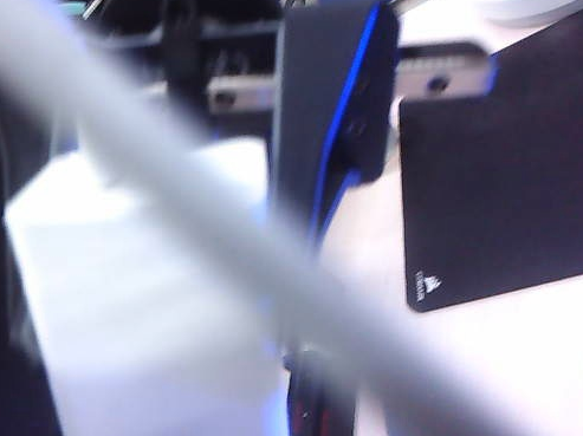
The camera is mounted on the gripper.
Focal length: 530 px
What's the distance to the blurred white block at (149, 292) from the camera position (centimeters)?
8.8 centimetres
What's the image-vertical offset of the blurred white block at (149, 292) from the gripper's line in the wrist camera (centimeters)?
1.8 centimetres up
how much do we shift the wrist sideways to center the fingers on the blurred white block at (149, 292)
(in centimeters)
0.4 centimetres left
